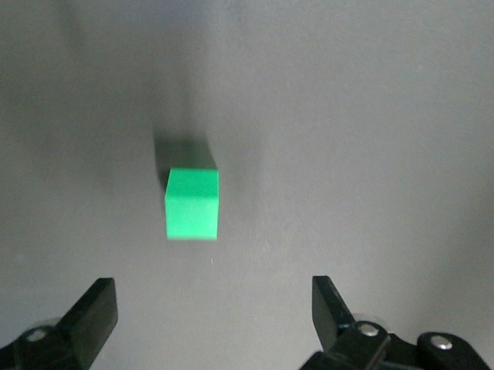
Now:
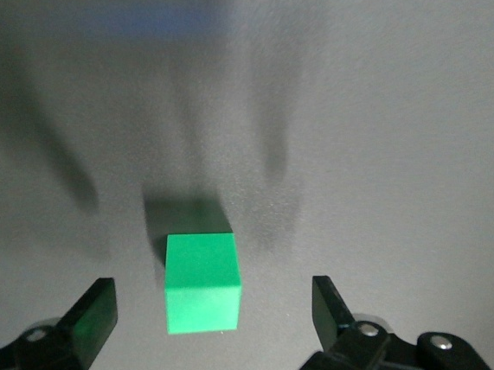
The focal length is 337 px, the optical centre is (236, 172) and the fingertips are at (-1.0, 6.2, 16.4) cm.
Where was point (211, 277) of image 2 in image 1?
[199, 192]
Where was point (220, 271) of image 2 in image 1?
[206, 190]
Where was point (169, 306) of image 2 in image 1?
[168, 213]
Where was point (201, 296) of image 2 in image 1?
[191, 205]
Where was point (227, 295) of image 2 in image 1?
[210, 205]
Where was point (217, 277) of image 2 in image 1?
[203, 193]
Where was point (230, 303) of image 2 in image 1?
[212, 212]
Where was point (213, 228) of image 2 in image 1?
[203, 165]
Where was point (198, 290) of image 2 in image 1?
[189, 200]
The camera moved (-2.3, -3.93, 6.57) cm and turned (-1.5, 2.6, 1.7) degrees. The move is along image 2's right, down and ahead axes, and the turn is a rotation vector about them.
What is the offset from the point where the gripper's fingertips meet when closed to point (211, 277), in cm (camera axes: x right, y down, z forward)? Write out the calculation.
In image 1: (199, 192)
Lens distortion: small
Without the rotation = (199, 192) rotated by (1.5, -2.6, -1.7) degrees = (184, 185)
Parallax in y = 185 − 277 = -92 px
Pixels from centre = 185 − 172 = 13 px
Depth = (focal length × move down − pixels from centre × move ahead) ÷ parallax = (337 × (-3.93) − 13 × 6.57) ÷ (-92) = (-1324.41 − 85.41) ÷ (-92) = -1409.82 ÷ (-92) = 15.3 cm
Right of the camera = (x − centre x) × depth ÷ focal length = (211 − 236) × 15.3 ÷ 337 = -1.1 cm
Down from the camera = (y − centre y) × depth ÷ focal length = (277 − 172) × 15.3 ÷ 337 = 4.8 cm
Offset = (right, down, depth) − fingertips = (-1.1, 4.8, 15.3) − (-1.0, 6.2, 16.4) = (-0.1, -1.4, -1.1) cm
Between the fingers? maybe
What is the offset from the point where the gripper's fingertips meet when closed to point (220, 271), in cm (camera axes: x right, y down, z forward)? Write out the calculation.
In image 1: (206, 190)
Lens distortion: small
Without the rotation = (206, 190) rotated by (1.5, -2.6, -1.7) degrees = (191, 182)
Parallax in y = 182 − 271 = -89 px
Pixels from centre = 182 − 172 = 10 px
Depth = (focal length × move down − pixels from centre × move ahead) ÷ parallax = (337 × (-3.93) − 10 × 6.57) ÷ (-89) = (-1324.41 − 65.7) ÷ (-89) = -1390.11 ÷ (-89) = 15.6 cm
Right of the camera = (x − centre x) × depth ÷ focal length = (220 − 236) × 15.6 ÷ 337 = -0.7 cm
Down from the camera = (y − centre y) × depth ÷ focal length = (271 − 172) × 15.6 ÷ 337 = 4.6 cm
Offset = (right, down, depth) − fingertips = (-0.7, 4.6, 15.6) − (-1.0, 6.2, 16.4) = (0.3, -1.6, -0.8) cm
Between the fingers? maybe
